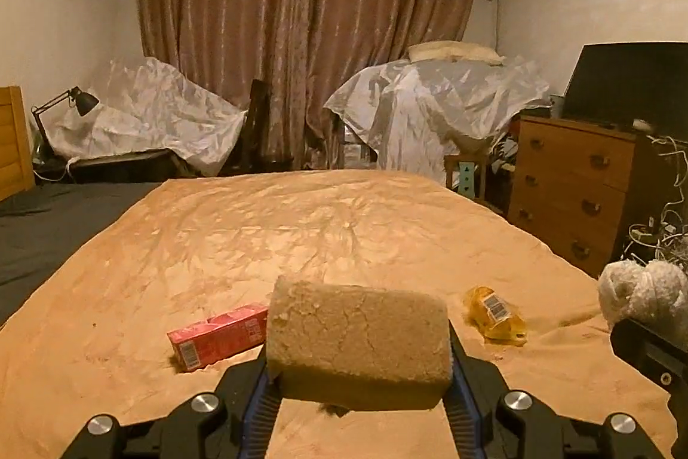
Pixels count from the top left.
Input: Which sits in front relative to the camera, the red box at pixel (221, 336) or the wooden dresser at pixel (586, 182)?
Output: The red box
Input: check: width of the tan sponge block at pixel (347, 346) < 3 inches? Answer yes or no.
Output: Yes
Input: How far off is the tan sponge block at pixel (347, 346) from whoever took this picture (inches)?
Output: 3.6 inches
